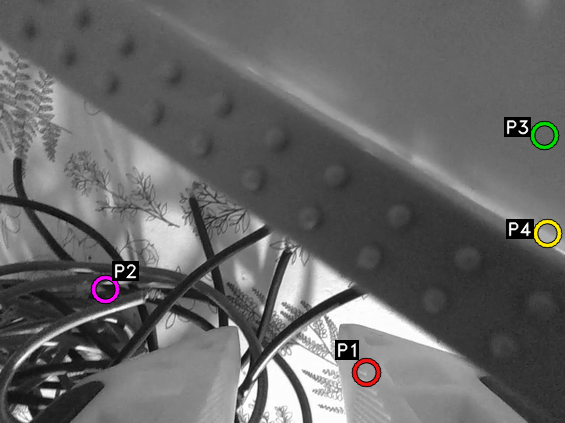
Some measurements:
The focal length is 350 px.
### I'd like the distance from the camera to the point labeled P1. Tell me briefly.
I'd say 6.6 cm.

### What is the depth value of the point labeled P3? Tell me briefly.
It's roughly 9.3 cm from the lens.

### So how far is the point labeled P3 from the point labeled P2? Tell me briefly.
About 16.3 cm.

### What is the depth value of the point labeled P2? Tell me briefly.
14.3 cm, roughly.

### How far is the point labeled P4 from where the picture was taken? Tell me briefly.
9.5 cm from the camera.

